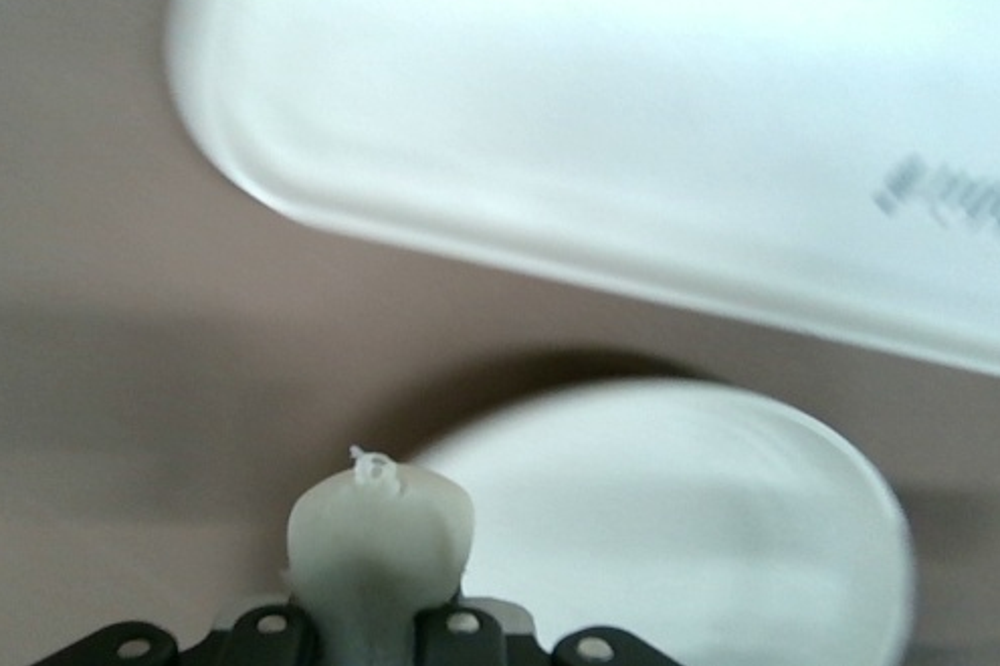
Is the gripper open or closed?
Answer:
It looks closed around a pale, rounded thing.
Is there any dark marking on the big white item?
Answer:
Yes, there is a blurry grey marking near its right side.
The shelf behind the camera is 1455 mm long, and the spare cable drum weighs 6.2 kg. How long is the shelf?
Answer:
1455 mm
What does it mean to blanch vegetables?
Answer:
Boil briefly, then chill in ice water
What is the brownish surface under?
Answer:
The white rounded items
